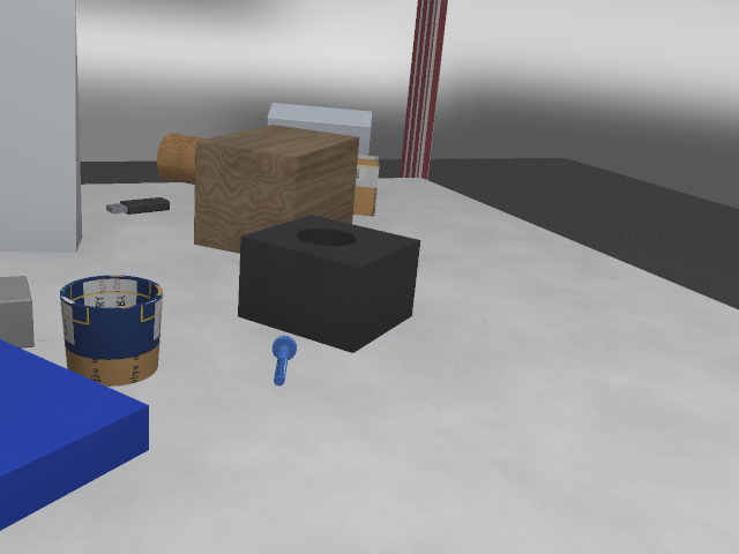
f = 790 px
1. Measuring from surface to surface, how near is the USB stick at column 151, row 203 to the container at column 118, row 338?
around 9.6 inches
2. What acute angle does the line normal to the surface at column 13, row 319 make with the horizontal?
around 0 deg
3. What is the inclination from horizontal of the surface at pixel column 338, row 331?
around 90 deg
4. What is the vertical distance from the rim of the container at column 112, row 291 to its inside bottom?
around 1.4 inches
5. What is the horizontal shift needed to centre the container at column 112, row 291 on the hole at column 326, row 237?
around 4.9 inches
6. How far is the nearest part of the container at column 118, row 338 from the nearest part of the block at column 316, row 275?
around 2.5 inches
